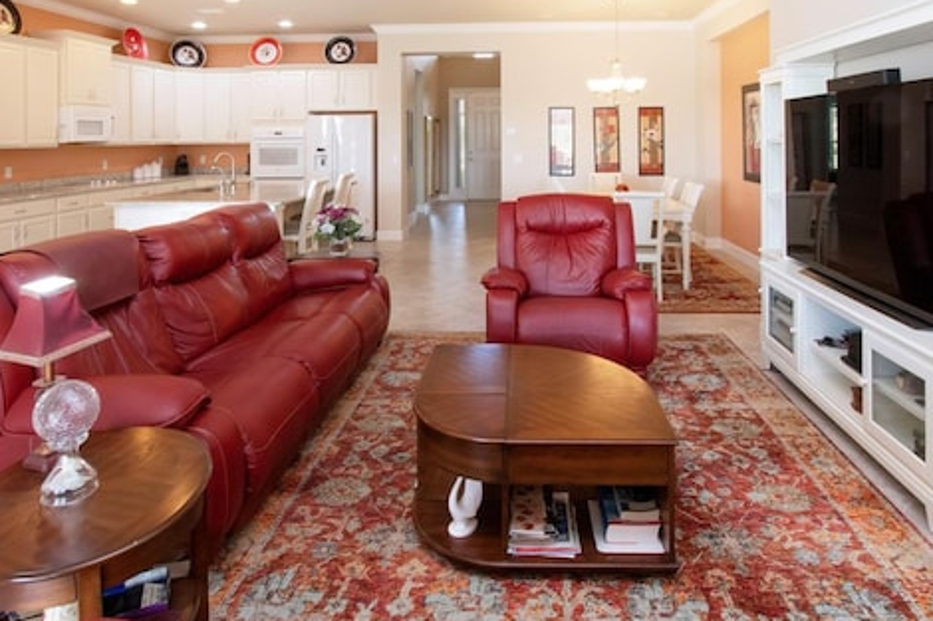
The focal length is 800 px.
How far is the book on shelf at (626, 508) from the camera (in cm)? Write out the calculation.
Opposite edges: (599, 505), (660, 505)
Real span ≈ 19.1 cm
Span in pixels = 660 − 599 = 61 px
Depth = focal length × real span ÷ span in pixels = 800 × 19.1 ÷ 61 = 250.5 cm
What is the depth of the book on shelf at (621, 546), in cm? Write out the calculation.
Opposite edges: (590, 527), (661, 527)
Real span ≈ 21.4 cm
Span in pixels = 661 − 590 = 71 px
Depth = focal length × real span ÷ span in pixels = 800 × 21.4 ÷ 71 = 241.1 cm
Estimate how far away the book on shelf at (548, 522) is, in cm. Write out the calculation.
Opposite edges: (508, 525), (577, 525)
Real span ≈ 21.4 cm
Span in pixels = 577 − 508 = 69 px
Depth = focal length × real span ÷ span in pixels = 800 × 21.4 ÷ 69 = 248.1 cm
